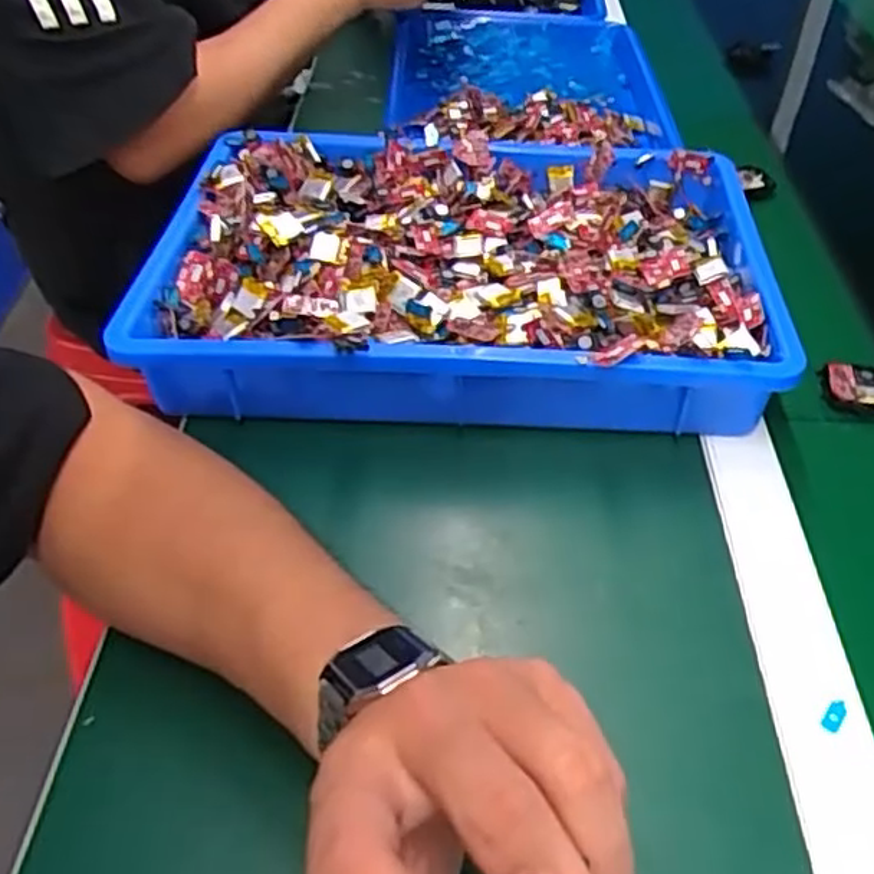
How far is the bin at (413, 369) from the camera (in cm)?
54.2
